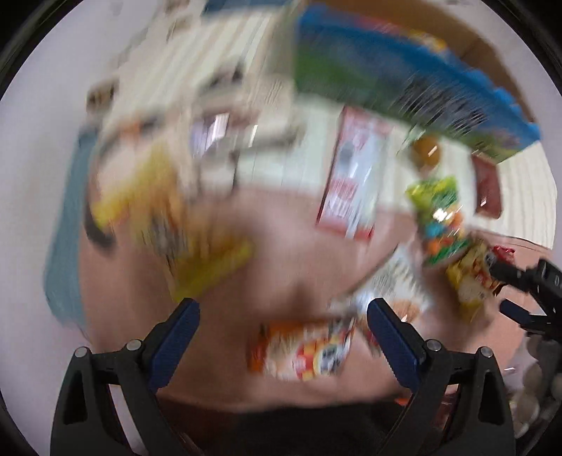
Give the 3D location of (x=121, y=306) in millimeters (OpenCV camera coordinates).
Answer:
(-153, 74, 154)

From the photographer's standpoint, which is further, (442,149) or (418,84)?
(442,149)

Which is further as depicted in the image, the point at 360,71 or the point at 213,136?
the point at 213,136

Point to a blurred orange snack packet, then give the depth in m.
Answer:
[302, 351], 0.162 m

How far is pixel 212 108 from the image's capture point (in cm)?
17.3

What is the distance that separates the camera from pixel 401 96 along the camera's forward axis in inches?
5.53

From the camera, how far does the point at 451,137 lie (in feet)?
0.55

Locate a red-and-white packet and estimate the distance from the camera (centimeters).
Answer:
[355, 175], 17.6 centimeters

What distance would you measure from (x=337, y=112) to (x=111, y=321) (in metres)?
0.31

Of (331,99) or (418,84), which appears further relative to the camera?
(331,99)

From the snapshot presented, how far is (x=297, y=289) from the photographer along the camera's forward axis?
0.554 ft

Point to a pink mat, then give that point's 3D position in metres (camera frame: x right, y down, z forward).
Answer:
(281, 252), at (0.000, 0.020, 0.172)

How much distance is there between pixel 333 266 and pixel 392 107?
6.23 inches

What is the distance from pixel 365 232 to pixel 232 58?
9.09 inches

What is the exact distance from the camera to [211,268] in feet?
0.55

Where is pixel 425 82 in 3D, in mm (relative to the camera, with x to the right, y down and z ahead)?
(116, -119, 113)

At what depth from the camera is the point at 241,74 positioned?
0.583 ft

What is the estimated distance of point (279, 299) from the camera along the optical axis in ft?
0.55

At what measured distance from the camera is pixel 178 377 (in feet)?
0.50

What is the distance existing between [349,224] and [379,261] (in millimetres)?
41
